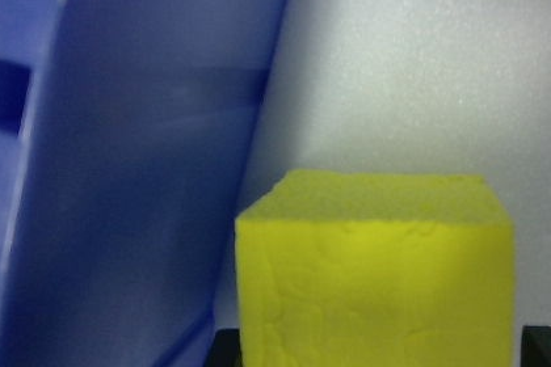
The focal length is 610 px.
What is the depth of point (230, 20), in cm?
14.6
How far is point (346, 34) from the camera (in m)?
0.18
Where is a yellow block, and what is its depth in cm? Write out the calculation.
Location: (373, 320)
Edge pixels: (239, 309), (513, 314)
Size in pixels = √((513 - 239)² + (314 - 309)²) = 274 px
True size ≈ 5.8 cm
Distance from the camera = focal length × true size / size in pixels = 610 × 5.8 / 274 = 12.9 cm
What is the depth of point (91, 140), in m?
0.10
